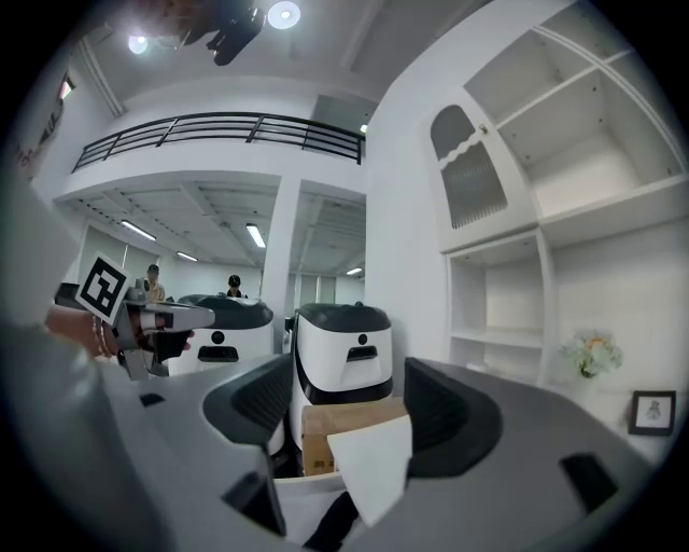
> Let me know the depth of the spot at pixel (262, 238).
Approximately 311.2 cm.
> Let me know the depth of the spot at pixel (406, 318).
Approximately 97.3 cm.
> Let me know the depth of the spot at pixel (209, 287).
Approximately 486.8 cm.
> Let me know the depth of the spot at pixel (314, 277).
Approximately 638.0 cm.
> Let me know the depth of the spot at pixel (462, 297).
Approximately 46.3 cm.
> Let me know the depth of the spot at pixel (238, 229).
Approximately 310.0 cm.
